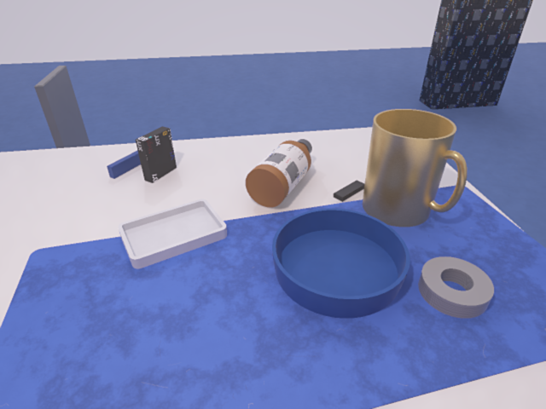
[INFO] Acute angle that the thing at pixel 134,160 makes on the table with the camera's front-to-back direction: 30°
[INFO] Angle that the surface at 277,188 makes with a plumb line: 0°
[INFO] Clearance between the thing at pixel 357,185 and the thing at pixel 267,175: 5.2 centimeters
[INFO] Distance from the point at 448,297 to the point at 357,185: 23.6 centimeters
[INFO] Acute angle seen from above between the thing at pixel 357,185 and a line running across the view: 43°
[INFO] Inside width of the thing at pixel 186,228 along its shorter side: 7.0 centimeters
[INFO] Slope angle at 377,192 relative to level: 89°
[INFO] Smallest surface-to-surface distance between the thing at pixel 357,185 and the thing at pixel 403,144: 1.4 centimeters
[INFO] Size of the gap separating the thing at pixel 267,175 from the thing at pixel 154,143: 15.5 centimeters
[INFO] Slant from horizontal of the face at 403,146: 90°
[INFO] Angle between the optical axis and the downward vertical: 55°
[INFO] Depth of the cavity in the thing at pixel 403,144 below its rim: 12.0 centimeters
